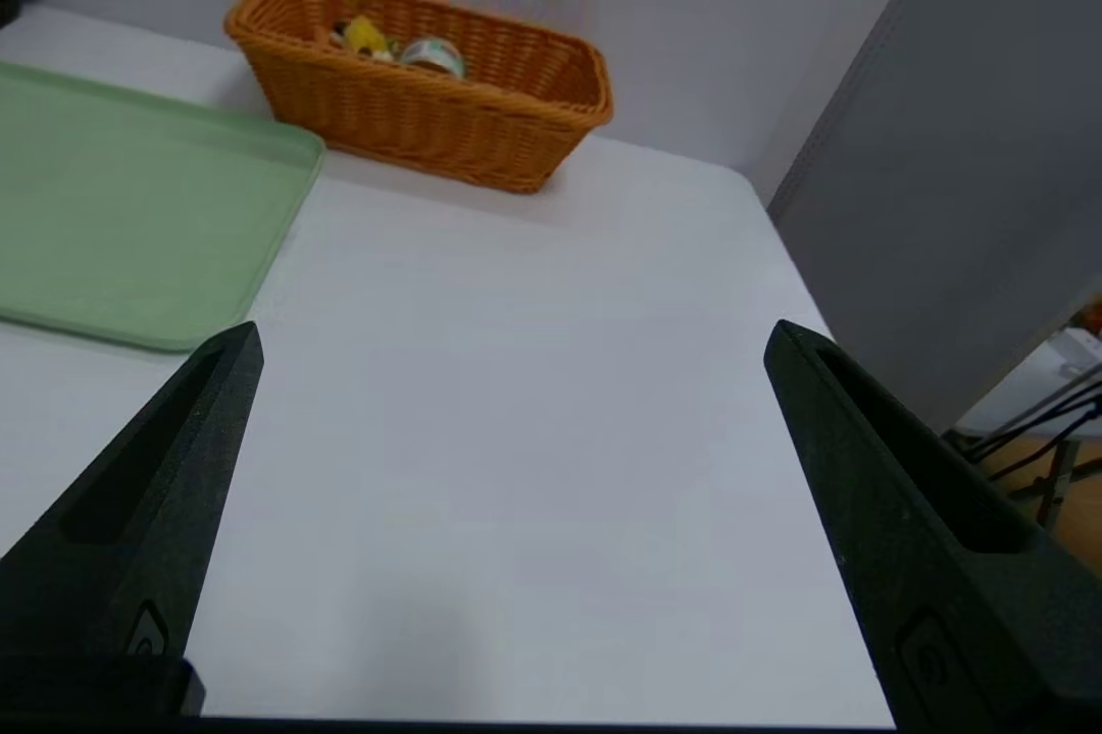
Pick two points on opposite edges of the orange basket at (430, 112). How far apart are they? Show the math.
Real size ≈ 26.6 cm
Edge pixels: (228, 34), (595, 128)
Apparent size = sqrt((595 - 228)^2 + (128 - 34)^2) = 379 px
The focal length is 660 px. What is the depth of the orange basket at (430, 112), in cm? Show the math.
Depth = focal length * real size / apparent size = 660 * 26.6 / 379 = 46.3 cm
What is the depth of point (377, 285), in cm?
41.9
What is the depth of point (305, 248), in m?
0.43
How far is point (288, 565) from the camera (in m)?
0.27
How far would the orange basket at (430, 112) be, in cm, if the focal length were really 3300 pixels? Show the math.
Depth = focal length * real size / apparent size = 3300 * 26.6 / 379 = 231.6 cm
